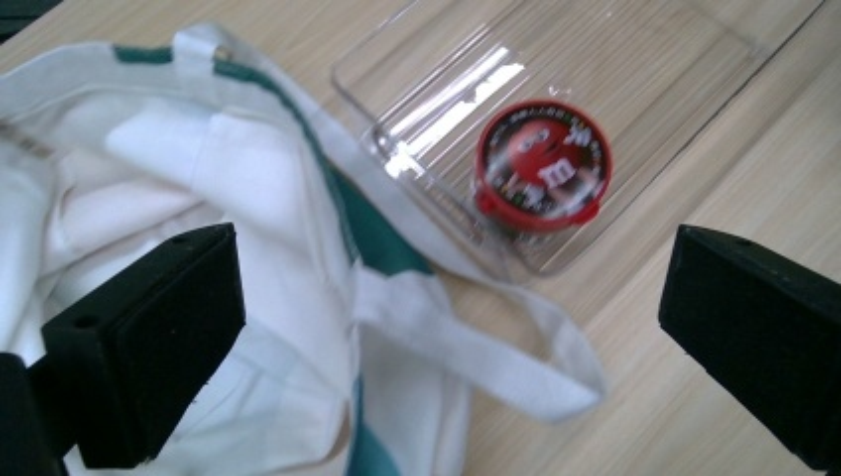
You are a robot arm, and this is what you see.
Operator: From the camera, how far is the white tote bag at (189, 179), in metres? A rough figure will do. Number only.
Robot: 0.25
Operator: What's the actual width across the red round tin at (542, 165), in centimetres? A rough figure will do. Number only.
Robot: 7
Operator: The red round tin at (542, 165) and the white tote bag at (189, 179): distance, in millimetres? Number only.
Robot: 200
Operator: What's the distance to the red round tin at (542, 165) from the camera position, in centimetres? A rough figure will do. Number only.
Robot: 22
